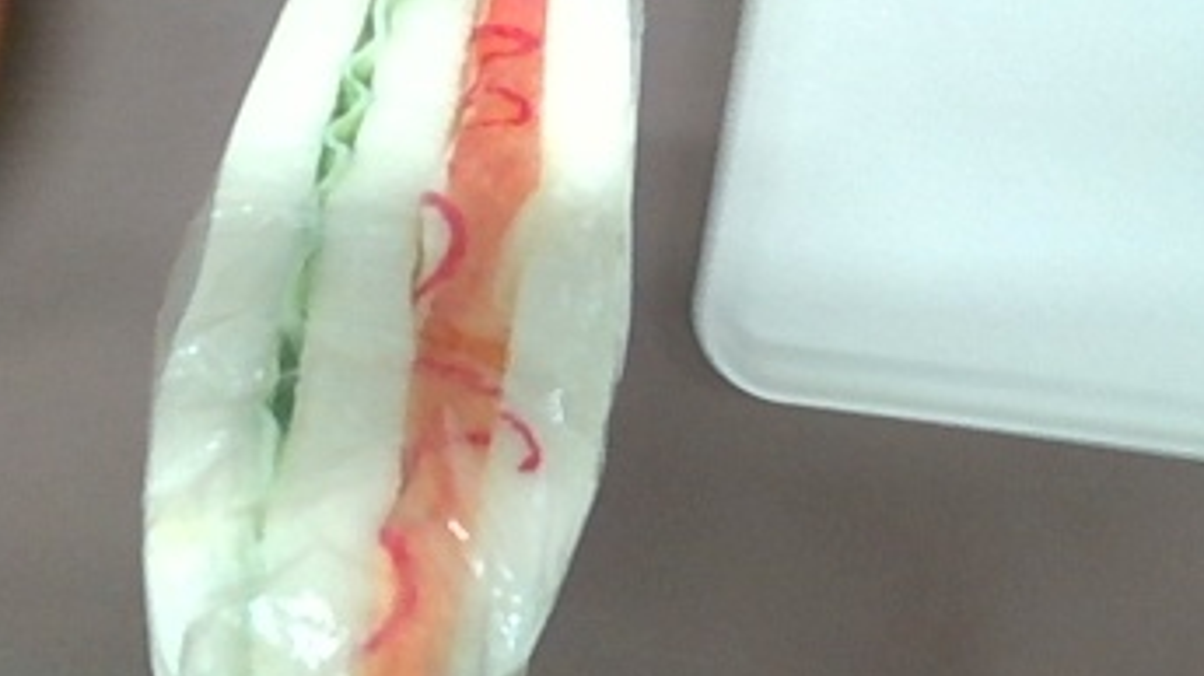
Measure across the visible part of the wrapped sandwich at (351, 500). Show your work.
True size ≈ 4.4 cm
Endpoints: (148, 463), (575, 541)
Apparent size = sqrt((575 - 148)^2 + (541 - 463)^2) = 434 px
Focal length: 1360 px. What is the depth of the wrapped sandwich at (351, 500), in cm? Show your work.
Distance from the camera = focal length * true size / apparent size = 1360 * 4.4 / 434 = 13.8 cm
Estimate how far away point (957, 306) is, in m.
0.465
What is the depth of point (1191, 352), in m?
0.466
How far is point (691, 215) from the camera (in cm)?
46.4
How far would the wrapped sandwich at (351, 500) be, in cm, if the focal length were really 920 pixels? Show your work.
Distance from the camera = focal length * true size / apparent size = 920 * 4.4 / 434 = 9.3 cm
